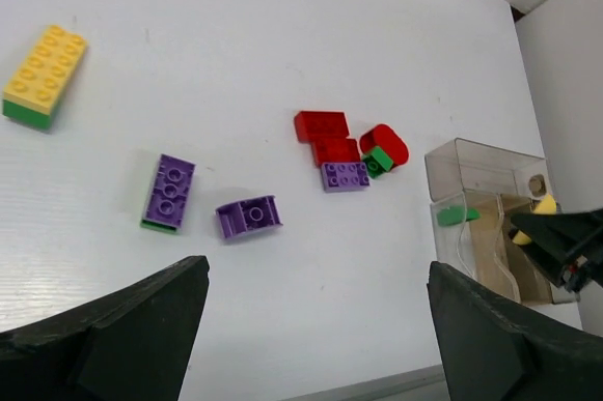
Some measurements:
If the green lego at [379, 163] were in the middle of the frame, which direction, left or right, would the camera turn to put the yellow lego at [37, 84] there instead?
Left.
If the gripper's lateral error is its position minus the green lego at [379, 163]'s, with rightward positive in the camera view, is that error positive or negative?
Negative.
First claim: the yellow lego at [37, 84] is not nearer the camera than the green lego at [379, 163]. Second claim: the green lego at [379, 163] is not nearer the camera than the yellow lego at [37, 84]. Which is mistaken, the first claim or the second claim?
The first claim.
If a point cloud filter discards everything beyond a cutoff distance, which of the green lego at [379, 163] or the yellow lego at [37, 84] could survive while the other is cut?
The yellow lego.
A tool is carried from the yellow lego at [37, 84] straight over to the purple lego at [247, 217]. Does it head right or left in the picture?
Right.
